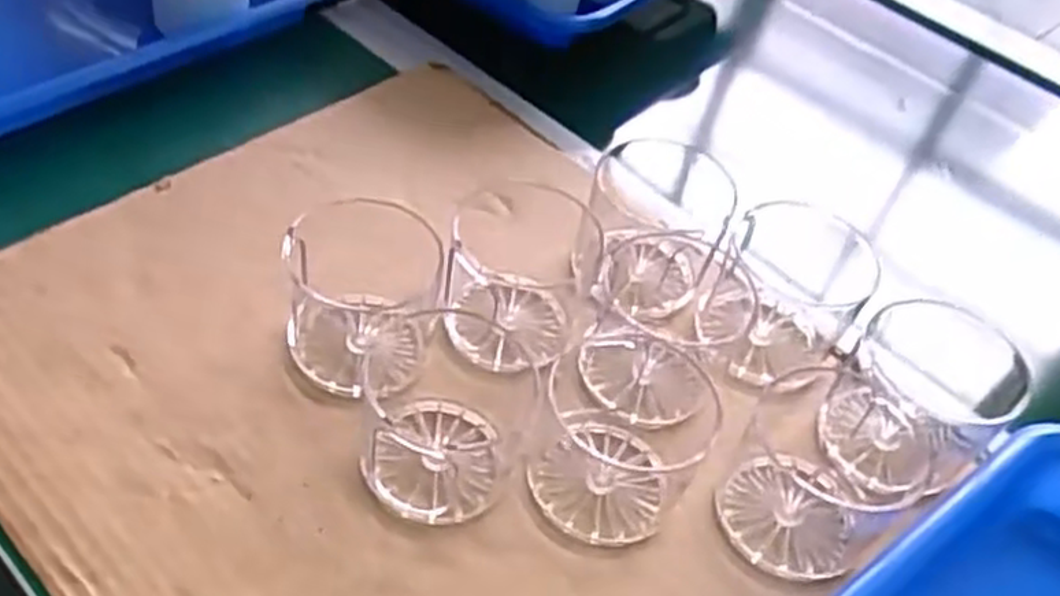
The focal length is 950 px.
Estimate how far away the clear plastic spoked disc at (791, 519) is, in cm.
35.6
